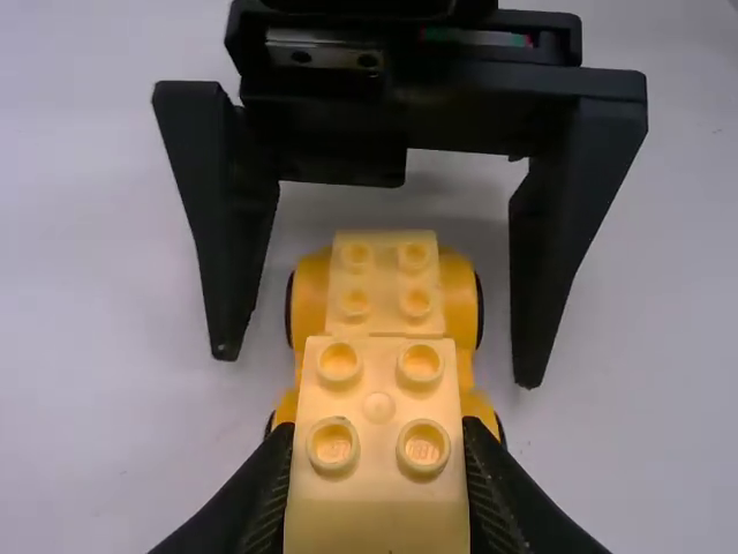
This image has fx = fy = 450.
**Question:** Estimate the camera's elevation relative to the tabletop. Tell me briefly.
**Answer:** The camera is at 5.5 in.

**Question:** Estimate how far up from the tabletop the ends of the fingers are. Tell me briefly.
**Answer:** The tips are 1.7 in up.

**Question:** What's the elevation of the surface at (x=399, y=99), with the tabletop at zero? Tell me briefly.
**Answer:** Its height is 2.7 in.

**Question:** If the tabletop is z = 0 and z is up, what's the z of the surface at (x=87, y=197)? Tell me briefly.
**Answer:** It's 0.0 in up.

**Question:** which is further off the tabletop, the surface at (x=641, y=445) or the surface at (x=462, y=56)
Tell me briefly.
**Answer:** It's the surface at (x=462, y=56).

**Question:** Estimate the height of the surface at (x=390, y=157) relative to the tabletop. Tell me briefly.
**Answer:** It's 1.5 in up.

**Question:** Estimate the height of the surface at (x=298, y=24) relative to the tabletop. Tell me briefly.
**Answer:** It's 3.3 in up.

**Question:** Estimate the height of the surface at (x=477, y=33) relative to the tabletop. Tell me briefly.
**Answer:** It's 3.3 in up.

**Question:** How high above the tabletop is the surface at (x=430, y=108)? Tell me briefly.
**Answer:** Its height is 2.6 in.

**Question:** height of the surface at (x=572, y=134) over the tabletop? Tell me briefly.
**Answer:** It's 2.8 in up.

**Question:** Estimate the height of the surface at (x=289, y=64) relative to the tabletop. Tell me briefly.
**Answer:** Its height is 2.8 in.

